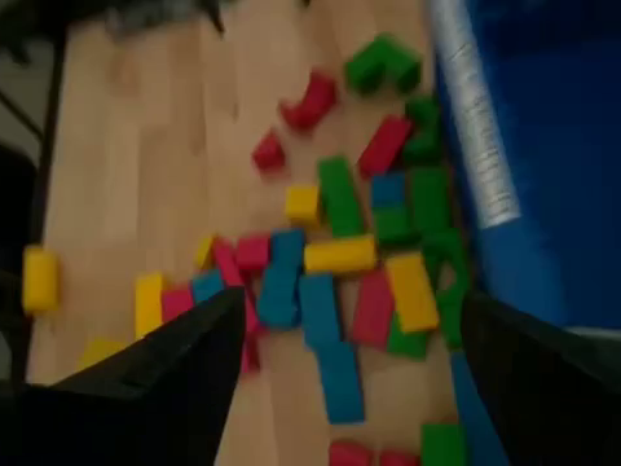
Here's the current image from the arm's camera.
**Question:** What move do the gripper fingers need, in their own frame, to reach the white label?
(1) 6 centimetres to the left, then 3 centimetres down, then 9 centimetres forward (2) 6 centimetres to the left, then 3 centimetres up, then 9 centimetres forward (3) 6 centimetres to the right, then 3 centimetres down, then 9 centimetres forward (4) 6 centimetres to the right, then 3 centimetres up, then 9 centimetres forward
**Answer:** (4) 6 centimetres to the right, then 3 centimetres up, then 9 centimetres forward

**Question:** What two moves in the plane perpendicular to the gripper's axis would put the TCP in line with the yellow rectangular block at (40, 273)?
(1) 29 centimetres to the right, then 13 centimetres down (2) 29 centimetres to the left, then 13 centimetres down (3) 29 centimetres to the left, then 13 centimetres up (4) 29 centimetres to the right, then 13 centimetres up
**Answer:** (2) 29 centimetres to the left, then 13 centimetres down

